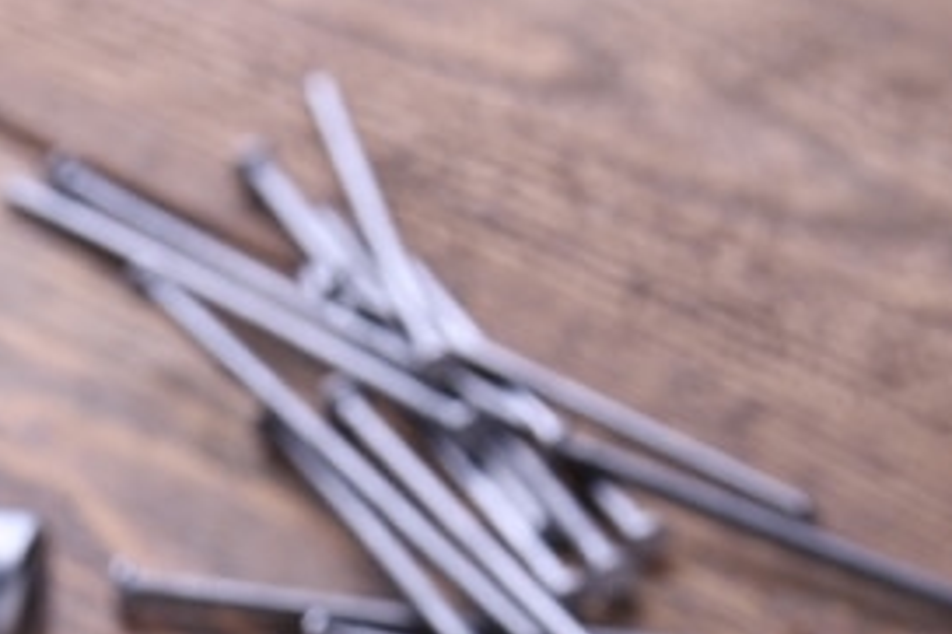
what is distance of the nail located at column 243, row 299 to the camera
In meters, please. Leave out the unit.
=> 0.599
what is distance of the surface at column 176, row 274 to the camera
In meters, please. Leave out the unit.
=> 0.601
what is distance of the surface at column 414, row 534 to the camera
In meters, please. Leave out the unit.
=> 0.577
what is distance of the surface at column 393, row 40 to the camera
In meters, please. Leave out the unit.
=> 0.633
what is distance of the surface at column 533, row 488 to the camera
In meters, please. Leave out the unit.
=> 0.583
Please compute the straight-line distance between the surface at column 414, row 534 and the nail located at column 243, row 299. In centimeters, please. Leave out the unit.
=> 4.5
